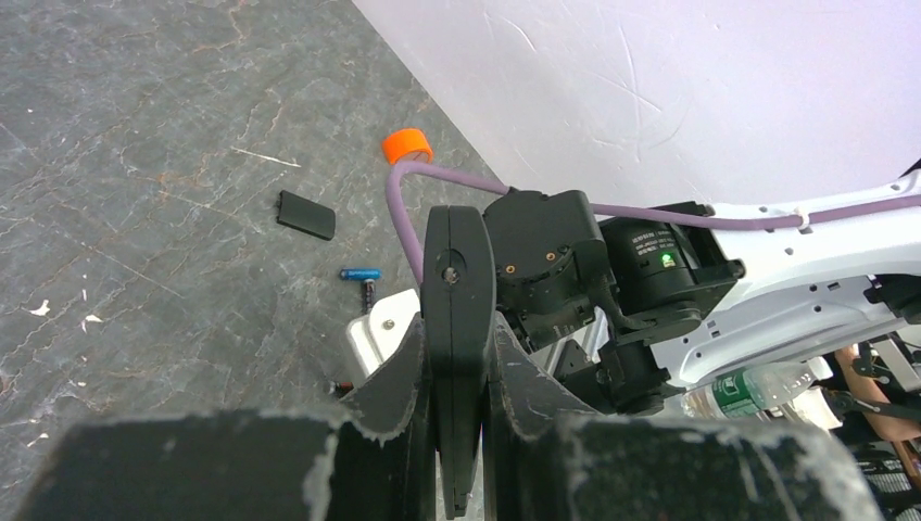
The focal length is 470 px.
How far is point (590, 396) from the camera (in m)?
0.550
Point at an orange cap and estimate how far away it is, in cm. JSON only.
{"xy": [404, 145], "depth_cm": 59.1}
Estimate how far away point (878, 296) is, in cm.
37.8
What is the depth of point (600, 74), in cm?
69.4
